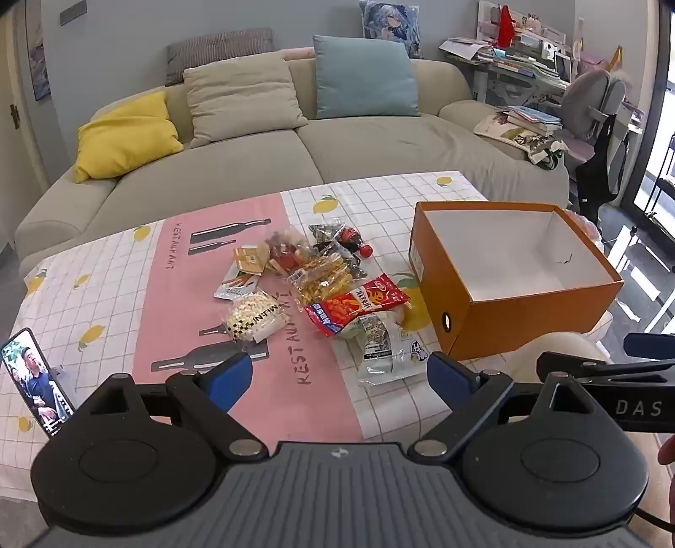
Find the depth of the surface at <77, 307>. 463 mm
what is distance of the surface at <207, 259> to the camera 550 mm
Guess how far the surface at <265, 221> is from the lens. 634 mm
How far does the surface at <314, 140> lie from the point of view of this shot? 987 mm
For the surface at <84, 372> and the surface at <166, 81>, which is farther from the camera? the surface at <166, 81>
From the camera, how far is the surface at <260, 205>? 689 mm
